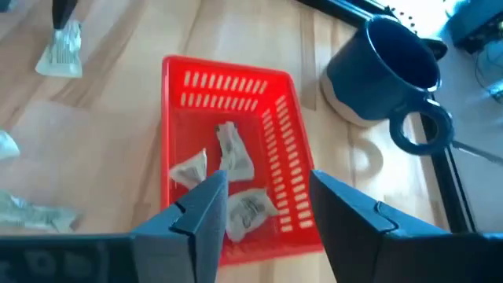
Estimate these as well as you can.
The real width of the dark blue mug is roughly 10.8 cm.
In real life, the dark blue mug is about 15.1 cm long.
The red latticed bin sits 23.3 cm from the camera.
